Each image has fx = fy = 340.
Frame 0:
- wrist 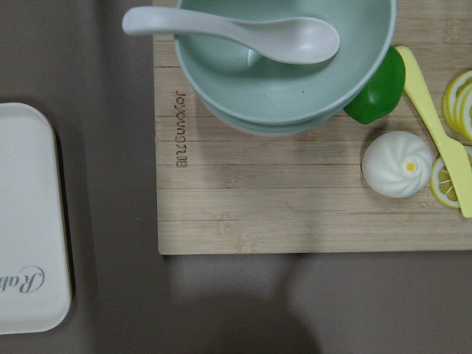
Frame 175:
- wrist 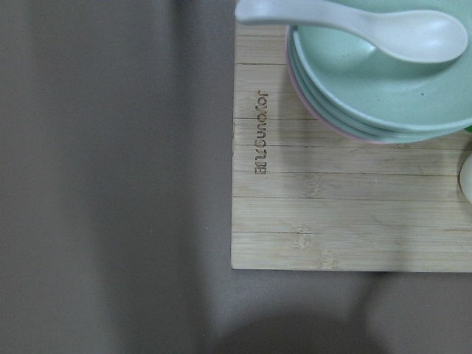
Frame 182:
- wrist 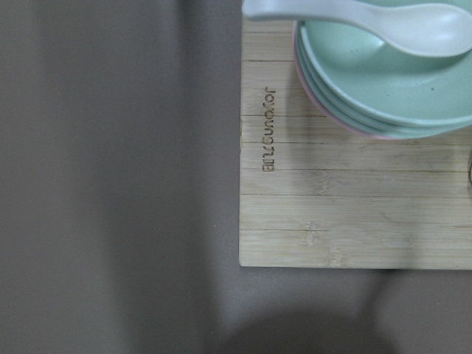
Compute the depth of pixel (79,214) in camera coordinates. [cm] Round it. The depth is 32 cm.
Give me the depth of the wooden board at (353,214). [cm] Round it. Roughly 29 cm from the viewpoint.
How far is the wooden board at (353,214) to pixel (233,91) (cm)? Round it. 15 cm or so.
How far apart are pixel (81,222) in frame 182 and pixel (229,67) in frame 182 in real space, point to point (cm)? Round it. ~20 cm
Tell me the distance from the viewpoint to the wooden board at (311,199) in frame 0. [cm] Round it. The wooden board at (311,199) in frame 0 sits about 33 cm away.
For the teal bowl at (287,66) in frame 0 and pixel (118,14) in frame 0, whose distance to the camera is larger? Pixel (118,14) in frame 0 sits farther back.
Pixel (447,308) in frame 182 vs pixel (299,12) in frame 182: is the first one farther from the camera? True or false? True
